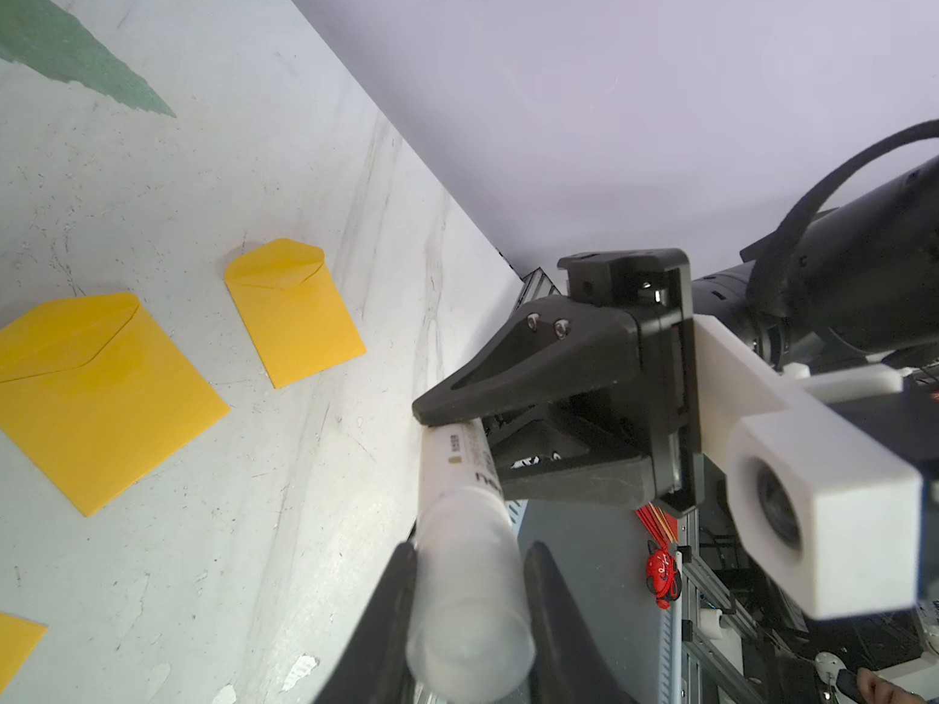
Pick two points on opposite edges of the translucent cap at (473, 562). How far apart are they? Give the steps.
Physical size ≈ 2.1 cm
Edges: (417, 570), (520, 556)
Apparent size = sqrt((520 - 417)^2 + (570 - 556)^2) = 104 px
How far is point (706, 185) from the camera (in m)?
0.606
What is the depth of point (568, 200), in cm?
69.5
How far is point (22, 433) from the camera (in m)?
0.271
